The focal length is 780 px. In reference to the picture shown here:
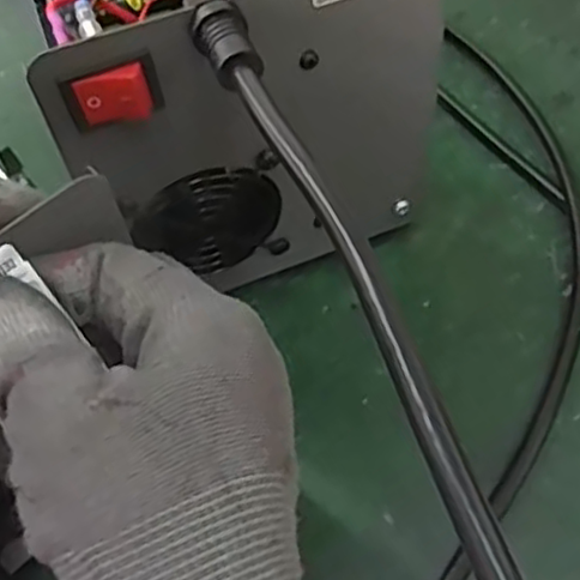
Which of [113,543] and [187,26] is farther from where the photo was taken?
[187,26]

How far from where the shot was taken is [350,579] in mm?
328

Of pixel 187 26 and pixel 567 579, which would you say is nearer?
pixel 187 26

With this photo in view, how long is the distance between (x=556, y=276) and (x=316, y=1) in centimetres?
20.4

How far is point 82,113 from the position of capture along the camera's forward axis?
26.5 centimetres

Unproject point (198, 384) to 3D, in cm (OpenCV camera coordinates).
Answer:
(-2.1, 2.1, 17.9)

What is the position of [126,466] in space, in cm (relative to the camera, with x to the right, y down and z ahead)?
(-3.4, 3.7, 16.6)

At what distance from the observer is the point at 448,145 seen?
1.459 feet

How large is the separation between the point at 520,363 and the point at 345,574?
126 millimetres

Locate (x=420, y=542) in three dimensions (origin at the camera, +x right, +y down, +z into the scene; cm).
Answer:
(5.4, 10.4, 32.9)

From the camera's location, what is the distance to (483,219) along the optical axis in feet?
1.365

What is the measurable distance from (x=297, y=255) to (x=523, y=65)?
21.4cm

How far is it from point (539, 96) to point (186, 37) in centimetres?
28.2

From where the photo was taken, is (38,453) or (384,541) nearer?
(38,453)

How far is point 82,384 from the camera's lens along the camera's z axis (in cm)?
17.4

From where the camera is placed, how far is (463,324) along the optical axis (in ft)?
1.261

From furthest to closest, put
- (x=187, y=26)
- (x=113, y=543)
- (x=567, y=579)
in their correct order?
1. (x=567, y=579)
2. (x=187, y=26)
3. (x=113, y=543)

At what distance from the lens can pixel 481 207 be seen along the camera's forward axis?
0.420 meters

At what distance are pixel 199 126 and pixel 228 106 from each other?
0.014m

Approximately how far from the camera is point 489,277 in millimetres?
397

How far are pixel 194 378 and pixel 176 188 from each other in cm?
15.1

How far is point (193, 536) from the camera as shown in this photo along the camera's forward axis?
166 mm

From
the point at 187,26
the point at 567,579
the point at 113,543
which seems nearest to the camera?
the point at 113,543
